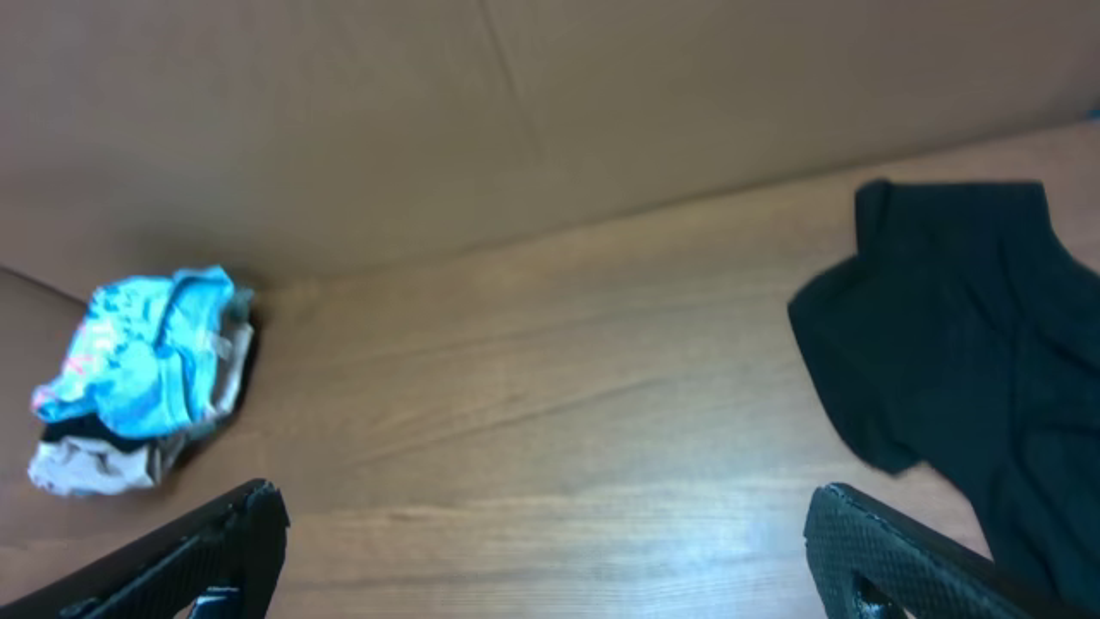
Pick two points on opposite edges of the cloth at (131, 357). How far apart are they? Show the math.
Physical size ≈ 21.0 cm
Opposite edges: (118, 434), (145, 278)
Apparent size = √((145 - 118)² + (434 - 278)²) = 158 px
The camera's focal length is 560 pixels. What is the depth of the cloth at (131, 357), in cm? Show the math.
Depth = focal length · physical size / apparent size = 560 · 21.0 / 158 = 74.4 cm
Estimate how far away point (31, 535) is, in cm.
77.4
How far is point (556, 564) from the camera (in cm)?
55.3
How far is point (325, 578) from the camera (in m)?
0.614
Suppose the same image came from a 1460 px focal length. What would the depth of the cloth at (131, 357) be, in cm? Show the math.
Depth = focal length · physical size / apparent size = 1460 · 21.0 / 158 = 194.1 cm
